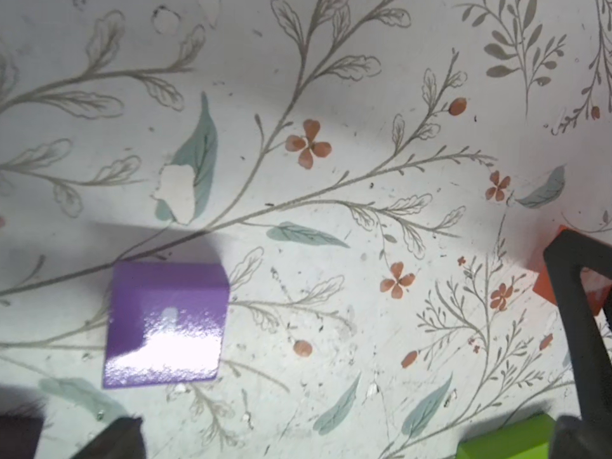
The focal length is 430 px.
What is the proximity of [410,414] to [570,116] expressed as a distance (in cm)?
13.8

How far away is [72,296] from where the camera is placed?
0.418 feet

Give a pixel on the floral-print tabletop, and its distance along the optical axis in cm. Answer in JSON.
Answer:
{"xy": [304, 51], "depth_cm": 12.4}

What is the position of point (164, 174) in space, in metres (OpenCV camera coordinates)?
(-0.039, -0.015, 0.124)

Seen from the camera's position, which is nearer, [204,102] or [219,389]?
[204,102]

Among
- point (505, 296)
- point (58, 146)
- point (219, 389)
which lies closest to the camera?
point (58, 146)

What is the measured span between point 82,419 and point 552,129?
7.56 inches

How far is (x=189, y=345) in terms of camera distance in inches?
4.96

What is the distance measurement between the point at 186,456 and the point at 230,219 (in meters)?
0.08

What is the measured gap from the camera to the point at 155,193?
0.410 feet

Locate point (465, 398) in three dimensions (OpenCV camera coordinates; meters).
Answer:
(0.075, 0.074, 0.197)

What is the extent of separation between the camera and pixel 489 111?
0.494 ft

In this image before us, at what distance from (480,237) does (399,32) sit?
8.5 centimetres

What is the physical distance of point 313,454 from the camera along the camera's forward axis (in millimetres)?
176

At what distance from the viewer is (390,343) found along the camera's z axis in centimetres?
17.1

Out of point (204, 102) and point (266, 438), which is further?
point (266, 438)

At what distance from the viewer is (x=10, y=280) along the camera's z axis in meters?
0.12

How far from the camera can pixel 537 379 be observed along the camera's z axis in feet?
0.70
